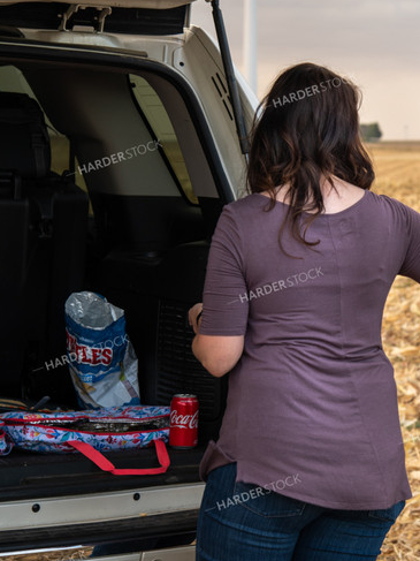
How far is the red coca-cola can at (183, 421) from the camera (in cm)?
310.4
